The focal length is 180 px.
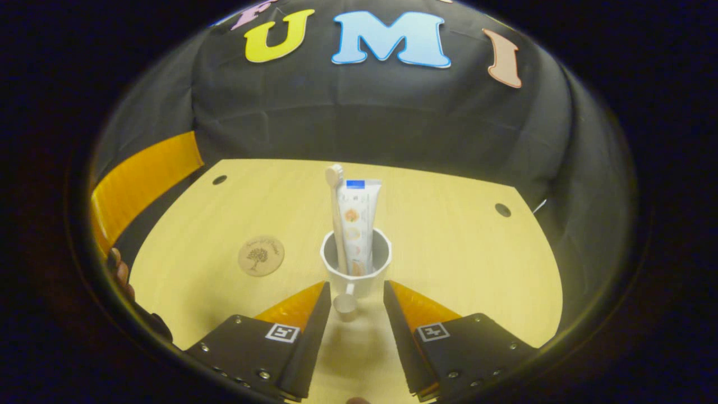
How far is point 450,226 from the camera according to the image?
0.34 meters

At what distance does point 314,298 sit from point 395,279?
17.8 cm

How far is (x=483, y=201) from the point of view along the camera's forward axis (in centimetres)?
40.8

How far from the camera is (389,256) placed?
0.18m

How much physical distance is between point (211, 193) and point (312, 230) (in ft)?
1.21

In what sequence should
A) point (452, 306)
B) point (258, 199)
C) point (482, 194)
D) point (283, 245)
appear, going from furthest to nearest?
point (482, 194) > point (258, 199) > point (283, 245) > point (452, 306)

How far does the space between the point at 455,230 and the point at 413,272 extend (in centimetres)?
14.5

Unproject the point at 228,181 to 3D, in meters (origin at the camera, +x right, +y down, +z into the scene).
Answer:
(-0.410, -0.091, 0.446)

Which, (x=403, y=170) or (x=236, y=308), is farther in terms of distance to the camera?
(x=403, y=170)

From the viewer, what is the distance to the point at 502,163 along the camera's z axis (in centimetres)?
47.6

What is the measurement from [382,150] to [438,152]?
18.5cm

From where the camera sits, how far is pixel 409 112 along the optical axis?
1.498ft

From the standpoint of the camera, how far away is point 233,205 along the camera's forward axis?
36.6cm

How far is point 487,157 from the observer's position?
485 millimetres

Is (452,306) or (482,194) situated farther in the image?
(482,194)

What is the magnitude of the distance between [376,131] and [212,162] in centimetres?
72.2

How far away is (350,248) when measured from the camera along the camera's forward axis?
188 mm

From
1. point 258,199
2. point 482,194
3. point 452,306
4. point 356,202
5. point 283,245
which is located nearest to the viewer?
point 356,202

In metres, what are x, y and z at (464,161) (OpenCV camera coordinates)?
(0.348, -0.176, 0.522)

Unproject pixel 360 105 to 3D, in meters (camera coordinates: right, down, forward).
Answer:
(-0.002, -0.355, 0.474)

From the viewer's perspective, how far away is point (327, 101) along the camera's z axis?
18.94 inches

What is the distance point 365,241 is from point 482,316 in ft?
0.47

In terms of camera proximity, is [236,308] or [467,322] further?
[236,308]
